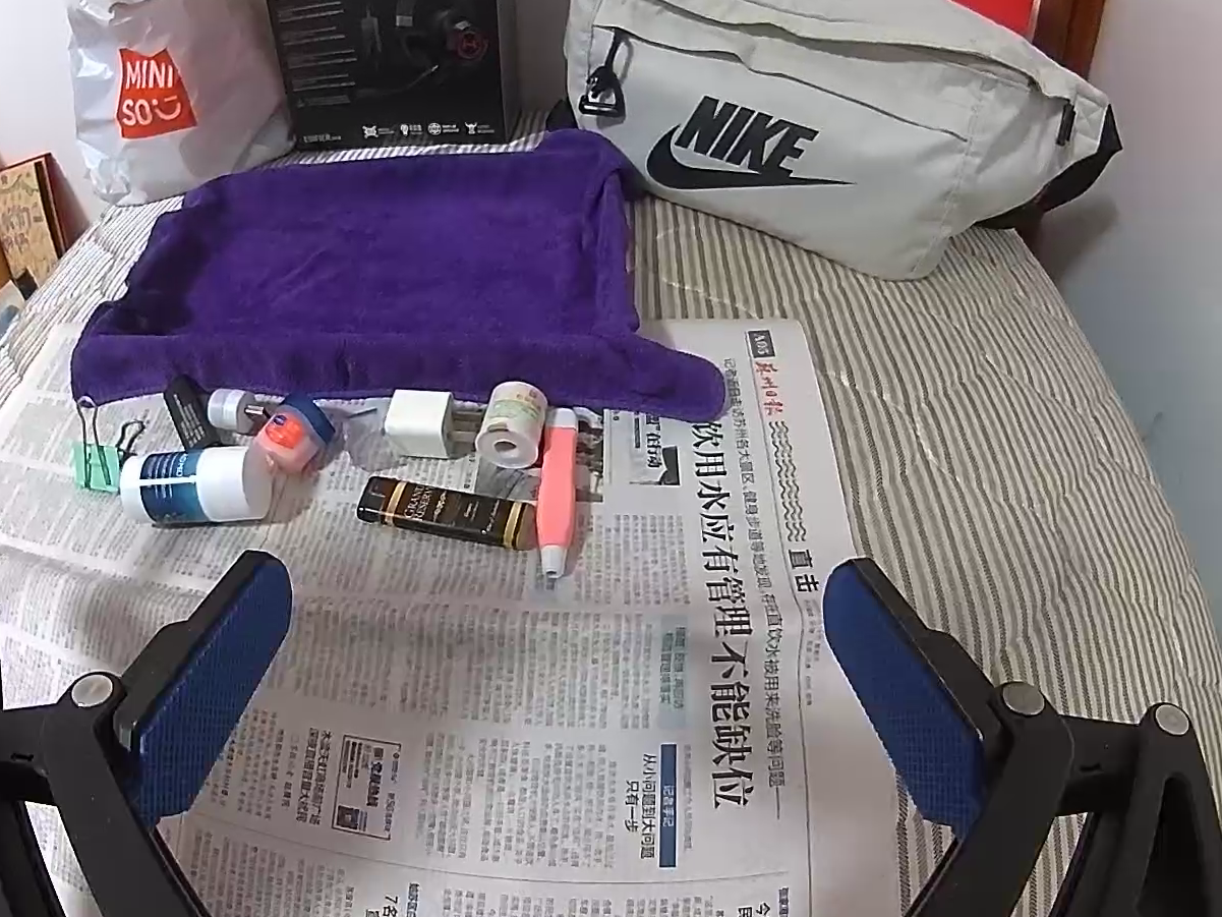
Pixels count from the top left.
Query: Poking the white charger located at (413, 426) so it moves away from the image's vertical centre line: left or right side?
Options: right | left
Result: right
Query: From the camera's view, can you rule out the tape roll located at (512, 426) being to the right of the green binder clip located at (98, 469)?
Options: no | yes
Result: no
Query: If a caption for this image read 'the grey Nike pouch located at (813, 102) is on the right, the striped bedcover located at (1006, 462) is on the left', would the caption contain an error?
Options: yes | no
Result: yes
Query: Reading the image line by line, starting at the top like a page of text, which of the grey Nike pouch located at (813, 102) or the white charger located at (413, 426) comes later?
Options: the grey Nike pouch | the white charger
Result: the white charger
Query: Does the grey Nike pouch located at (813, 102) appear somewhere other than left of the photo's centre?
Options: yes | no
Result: yes
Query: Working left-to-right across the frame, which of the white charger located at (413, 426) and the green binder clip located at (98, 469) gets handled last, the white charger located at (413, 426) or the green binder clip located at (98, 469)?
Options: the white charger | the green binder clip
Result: the white charger
